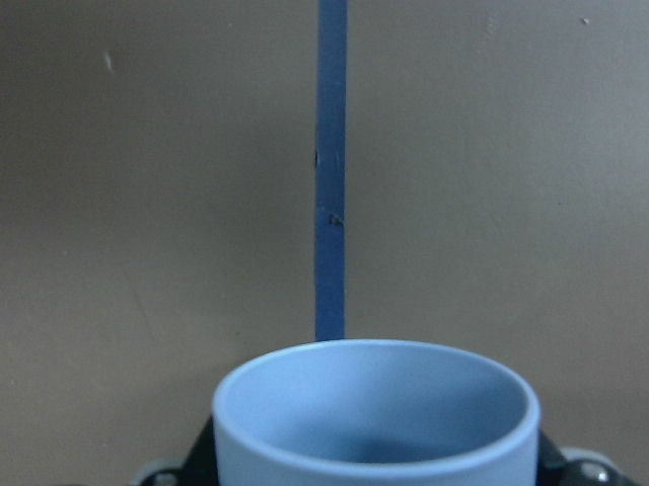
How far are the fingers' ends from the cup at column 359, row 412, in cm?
1.0 cm from the fingertips.
